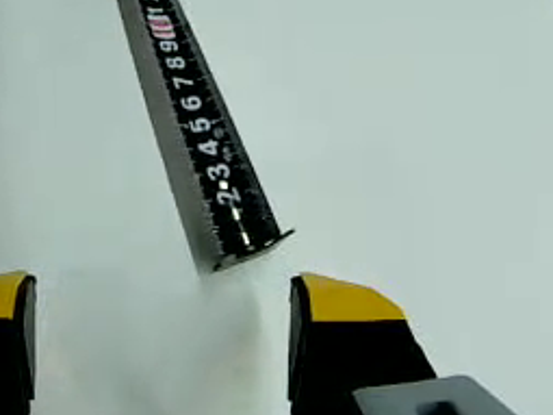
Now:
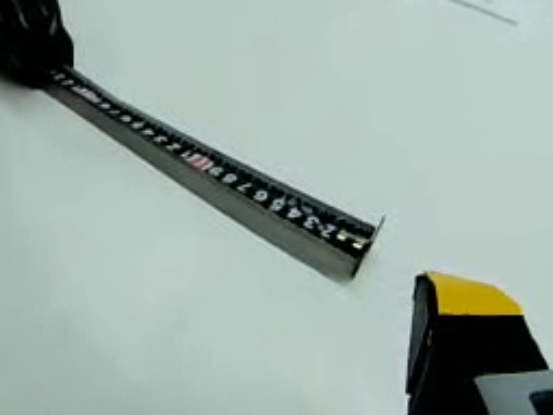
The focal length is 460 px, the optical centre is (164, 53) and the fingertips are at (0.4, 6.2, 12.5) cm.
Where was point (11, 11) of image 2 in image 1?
out of view
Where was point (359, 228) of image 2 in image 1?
[262, 219]
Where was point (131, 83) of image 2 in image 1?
out of view
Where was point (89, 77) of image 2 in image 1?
out of view
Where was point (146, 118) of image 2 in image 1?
out of view
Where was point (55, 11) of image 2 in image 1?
out of view
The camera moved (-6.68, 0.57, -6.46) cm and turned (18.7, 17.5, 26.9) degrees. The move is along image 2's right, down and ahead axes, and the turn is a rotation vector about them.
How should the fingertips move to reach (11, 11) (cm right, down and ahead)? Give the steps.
In image 1: out of view, so can't triangulate
Depth by eye ~ 30.2 cm
Right of the camera ~ -10.5 cm
Down from the camera ~ -2.8 cm
Offset = (right, down, depth) - fingertips = (-10.5, -2.8, 30.2) - (0.4, 6.2, 12.5) = (-10.9, -9.0, 17.7) cm
Between the fingers? no
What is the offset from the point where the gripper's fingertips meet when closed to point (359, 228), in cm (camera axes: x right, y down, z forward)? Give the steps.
In image 1: (262, 219)
Lens distortion: too large to triangulate
Depth by eye ~ 19.3 cm
Right of the camera ~ 9.2 cm
Down from the camera ~ 8.3 cm
Offset = (right, down, depth) - fingertips = (9.2, 8.3, 19.3) - (0.4, 6.2, 12.5) = (8.8, 2.1, 6.8) cm
Between the fingers? no
